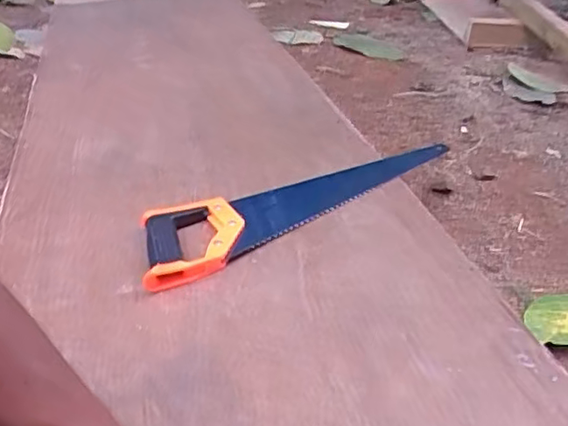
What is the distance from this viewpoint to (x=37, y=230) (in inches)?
27.91

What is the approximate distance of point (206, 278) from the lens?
603 mm

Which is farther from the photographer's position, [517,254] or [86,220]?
[517,254]

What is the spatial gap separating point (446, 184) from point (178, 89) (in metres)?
0.469

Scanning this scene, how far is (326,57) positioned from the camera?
1.437m

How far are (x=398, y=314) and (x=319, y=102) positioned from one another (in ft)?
1.682

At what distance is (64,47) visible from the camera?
134.6cm

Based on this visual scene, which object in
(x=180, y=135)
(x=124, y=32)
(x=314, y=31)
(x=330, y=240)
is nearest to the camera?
(x=330, y=240)

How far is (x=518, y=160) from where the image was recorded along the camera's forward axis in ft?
3.350

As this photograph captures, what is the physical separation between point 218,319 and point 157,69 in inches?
27.75

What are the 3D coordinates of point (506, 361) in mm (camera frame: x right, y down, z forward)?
(190, 127, 508)

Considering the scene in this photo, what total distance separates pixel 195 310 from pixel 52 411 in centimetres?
27.3

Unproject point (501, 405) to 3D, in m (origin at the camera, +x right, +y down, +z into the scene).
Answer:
(0.170, 0.151, 0.466)

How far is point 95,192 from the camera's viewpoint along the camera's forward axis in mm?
761

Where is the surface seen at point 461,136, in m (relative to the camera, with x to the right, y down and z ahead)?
(0.318, -0.136, 1.065)

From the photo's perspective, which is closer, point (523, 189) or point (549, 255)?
point (549, 255)

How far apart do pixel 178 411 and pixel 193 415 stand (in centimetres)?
1.4

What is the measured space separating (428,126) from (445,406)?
72.3cm

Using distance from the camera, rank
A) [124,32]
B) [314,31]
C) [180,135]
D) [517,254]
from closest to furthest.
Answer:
[517,254] < [180,135] < [124,32] < [314,31]

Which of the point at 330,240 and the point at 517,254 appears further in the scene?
the point at 517,254

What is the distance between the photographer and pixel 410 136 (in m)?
1.108

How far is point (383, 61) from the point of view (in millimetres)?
1383

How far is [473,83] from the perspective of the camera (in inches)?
53.26
